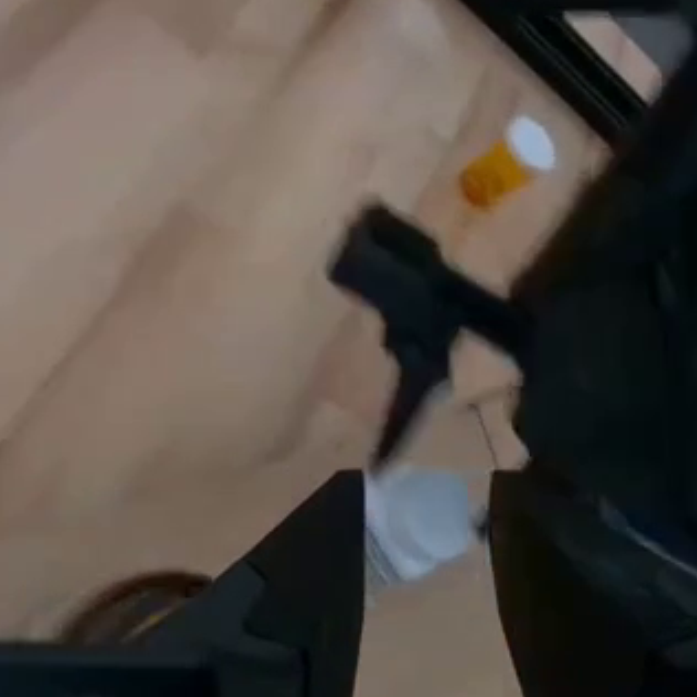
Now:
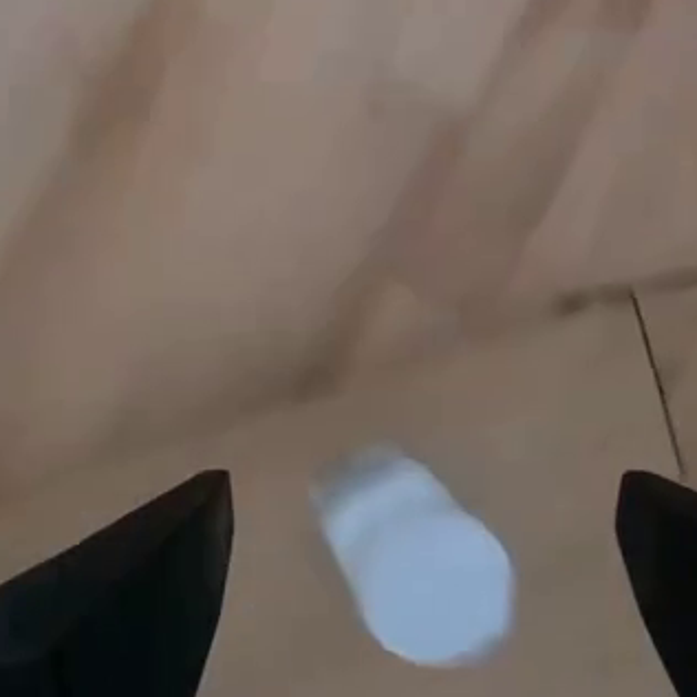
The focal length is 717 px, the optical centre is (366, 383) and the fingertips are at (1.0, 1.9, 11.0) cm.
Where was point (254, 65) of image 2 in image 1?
[242, 257]
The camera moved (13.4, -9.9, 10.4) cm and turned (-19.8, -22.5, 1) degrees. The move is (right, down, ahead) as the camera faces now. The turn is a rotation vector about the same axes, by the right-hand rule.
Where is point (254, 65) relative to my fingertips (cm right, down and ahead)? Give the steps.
Same point in image 1: (242, 257)
Lens distortion: small
Corrected for the turn = (242, 257) rotated by (19.8, 22.5, -1) degrees = (528, -33)
Parallax in x = 528 - 254 = 274 px
Pixels from centre = 528 - 366 = 162 px
Depth = (focal length × move right - pixels from centre × move ahead) / parallax = (717 × 13.4 - 162 × 10.4) / 274 = (9607.8 - 1684.8) / 274 = 7923 / 274 = 28.9 cm
Right of the camera = (x - centre x) × depth / focal length = (254 - 366) × 28.9 / 717 = -4.5 cm
Down from the camera = (y - centre y) × depth / focal length = (65 - 383) × 28.9 / 717 = -12.8 cm
From the fingertips = (right, down, depth) - fingertips = (-4.5, -12.8, 28.9) - (1.0, 1.9, 11.0) = (-5.5, -14.7, 17.9) cm
Between the fingers? no
